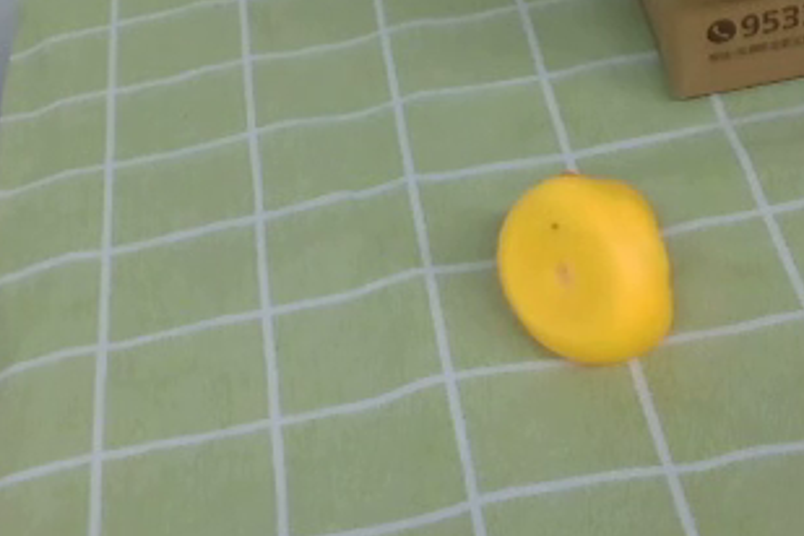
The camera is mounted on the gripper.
I'm curious how wide the duck toy is. I need it in cm. Digits only. -> 4.8
the depth at the duck toy? I need it in cm. Digits only. -> 41.1
